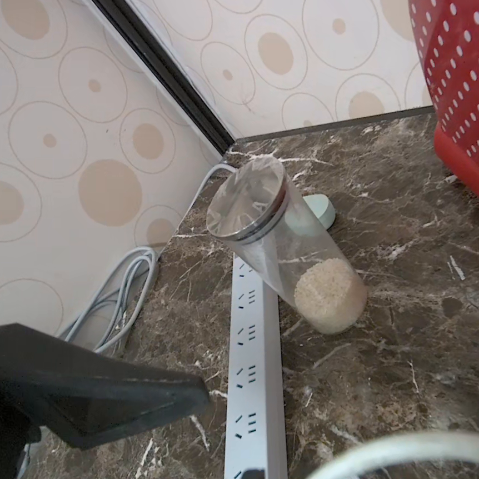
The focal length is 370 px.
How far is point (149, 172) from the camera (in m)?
0.682
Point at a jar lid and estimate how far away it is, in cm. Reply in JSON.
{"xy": [251, 194], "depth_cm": 26.1}
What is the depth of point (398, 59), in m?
0.466
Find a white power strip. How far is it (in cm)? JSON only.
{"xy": [255, 447], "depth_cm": 30.2}
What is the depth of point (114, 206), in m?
0.646
